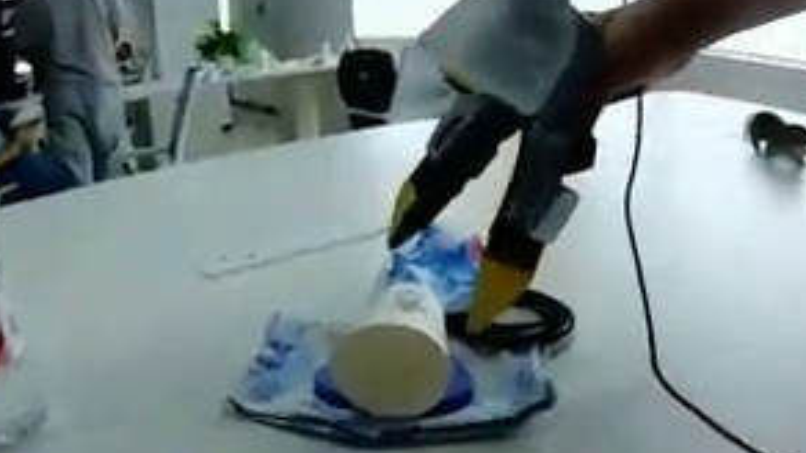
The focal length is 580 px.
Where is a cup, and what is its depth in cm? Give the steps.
Pixel: (393, 352)
Endpoints: (329, 350), (448, 350)
Apparent span = 448 - 329 = 119 px
Actual span ≈ 7.2 cm
Distance = focal length × actual span / apparent span = 580 × 7.2 / 119 = 35.1 cm
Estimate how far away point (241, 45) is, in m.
3.64
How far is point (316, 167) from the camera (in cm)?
103.2
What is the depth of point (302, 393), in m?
0.40
